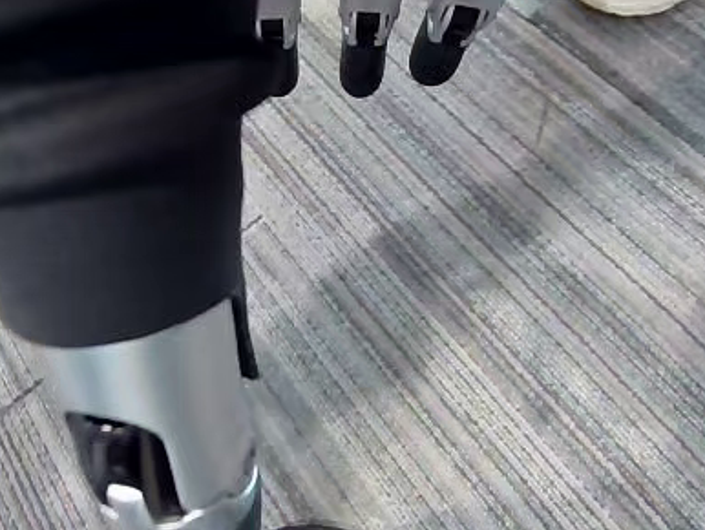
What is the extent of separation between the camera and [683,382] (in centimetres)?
45.6

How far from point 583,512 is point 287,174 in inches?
14.22

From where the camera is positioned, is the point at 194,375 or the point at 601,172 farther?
the point at 601,172

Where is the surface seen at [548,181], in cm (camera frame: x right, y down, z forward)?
(16.8, -7.4, 50.9)

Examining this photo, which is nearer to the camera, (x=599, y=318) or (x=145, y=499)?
(x=145, y=499)

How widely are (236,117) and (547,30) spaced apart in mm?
571

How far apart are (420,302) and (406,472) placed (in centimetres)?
13.4

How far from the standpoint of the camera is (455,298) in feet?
1.590

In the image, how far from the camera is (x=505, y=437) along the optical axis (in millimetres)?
452

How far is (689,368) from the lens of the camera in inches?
18.06

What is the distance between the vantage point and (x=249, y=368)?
8.5 cm

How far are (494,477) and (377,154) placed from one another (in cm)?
28.9

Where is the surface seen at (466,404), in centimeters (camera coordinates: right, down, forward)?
(8.7, 10.9, 46.0)

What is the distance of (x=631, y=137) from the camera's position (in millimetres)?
515

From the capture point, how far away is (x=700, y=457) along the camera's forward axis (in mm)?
442

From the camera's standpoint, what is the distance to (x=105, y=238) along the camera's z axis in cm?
5.9

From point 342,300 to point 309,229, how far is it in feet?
0.244

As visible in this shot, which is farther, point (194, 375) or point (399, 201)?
point (399, 201)

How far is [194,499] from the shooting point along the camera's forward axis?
73 mm

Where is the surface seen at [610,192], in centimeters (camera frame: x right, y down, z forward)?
(21.5, -6.2, 50.1)

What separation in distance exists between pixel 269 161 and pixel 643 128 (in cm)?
33.4
